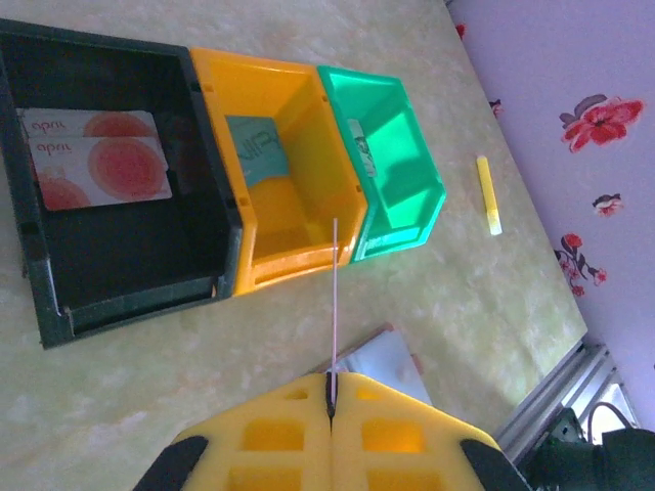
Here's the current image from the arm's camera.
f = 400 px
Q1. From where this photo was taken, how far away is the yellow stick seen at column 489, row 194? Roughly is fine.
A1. The range from the camera to the yellow stick seen at column 489, row 194 is 0.62 m.

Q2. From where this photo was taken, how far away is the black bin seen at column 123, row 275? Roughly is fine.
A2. The range from the camera to the black bin seen at column 123, row 275 is 0.28 m.

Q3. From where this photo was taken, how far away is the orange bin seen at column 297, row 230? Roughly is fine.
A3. The range from the camera to the orange bin seen at column 297, row 230 is 0.39 m.

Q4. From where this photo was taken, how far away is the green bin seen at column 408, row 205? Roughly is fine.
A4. The range from the camera to the green bin seen at column 408, row 205 is 0.45 m.

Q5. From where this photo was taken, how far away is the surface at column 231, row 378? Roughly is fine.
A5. The range from the camera to the surface at column 231, row 378 is 0.31 m.

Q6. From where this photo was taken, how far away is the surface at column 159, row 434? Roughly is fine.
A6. The range from the camera to the surface at column 159, row 434 is 0.27 m.

